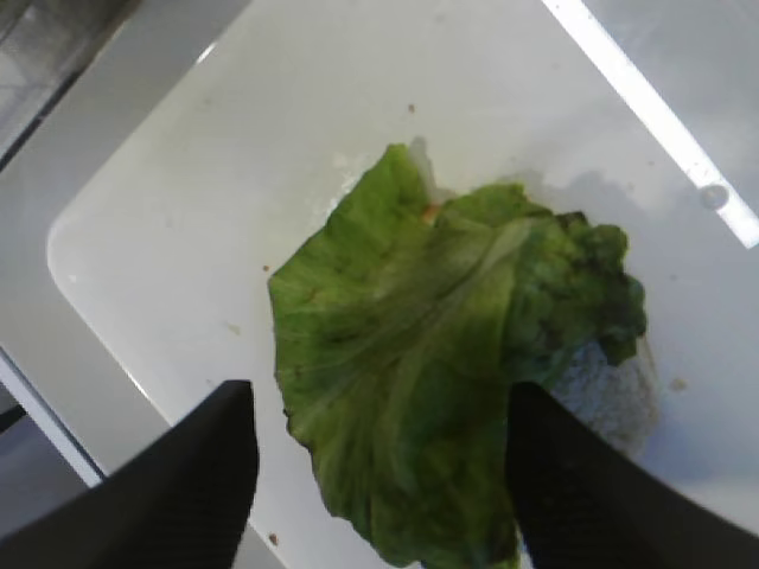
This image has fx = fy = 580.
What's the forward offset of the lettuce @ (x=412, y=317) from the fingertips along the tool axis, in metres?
0.024 metres
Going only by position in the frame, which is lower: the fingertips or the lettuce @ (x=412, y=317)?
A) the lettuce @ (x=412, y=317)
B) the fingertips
B
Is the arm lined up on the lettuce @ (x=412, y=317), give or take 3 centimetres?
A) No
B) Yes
B
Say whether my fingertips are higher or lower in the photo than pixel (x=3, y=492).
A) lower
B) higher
B
